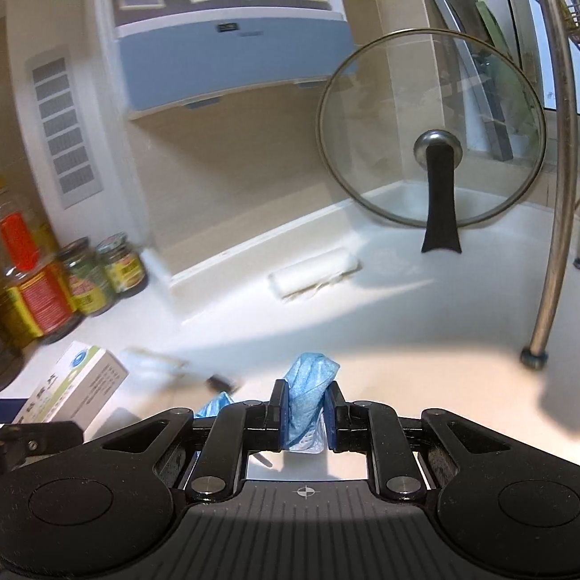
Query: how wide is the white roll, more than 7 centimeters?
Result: no
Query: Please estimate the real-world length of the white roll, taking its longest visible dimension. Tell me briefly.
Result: The longest side of the white roll is approximately 11.6 centimeters.
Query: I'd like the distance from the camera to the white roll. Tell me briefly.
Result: The distance from the camera to the white roll is 42.1 centimeters.
